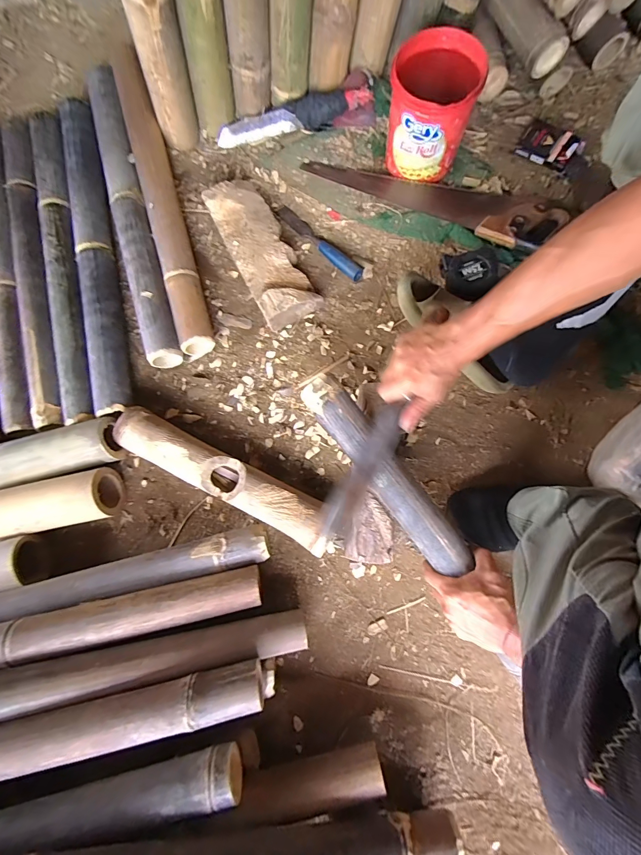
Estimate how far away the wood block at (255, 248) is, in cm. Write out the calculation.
Endpoints: (223, 182), (300, 320)
True size ≈ 29.2 cm
Size in the image = sqrt((300 - 223)^2 + (320 - 182)^2) = 158 px
Focal length ≈ 360 px
Distance from the camera = focal length * true size / size in the image = 360 * 29.2 / 158 = 66.5 cm
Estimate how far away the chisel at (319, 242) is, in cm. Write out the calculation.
Endpoints: (277, 210), (363, 278)
True size ≈ 20.7 cm
Size in the image = sqrt((363 - 277)^2 + (278 - 210)^2) = 110 px
Distance from the camera = focal length * true size / size in the image = 360 * 20.7 / 110 = 67.7 cm
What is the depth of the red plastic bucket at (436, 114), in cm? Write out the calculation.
Endpoints: (455, 27), (396, 177)
True size ≈ 28.2 cm
Size in the image = sqrt((455 - 396)^2 + (177 - 27)^2) = 161 px
Distance from the camera = focal length * true size / size in the image = 360 * 28.2 / 161 = 63.1 cm
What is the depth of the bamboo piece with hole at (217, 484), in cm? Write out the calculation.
Endpoints: (118, 418), (320, 529)
True size ≈ 37.8 cm
Size in the image = sqrt((320 - 118)^2 + (529 - 418)^2) = 230 px
Distance from the camera = focal length * true size / size in the image = 360 * 37.8 / 230 = 59.2 cm
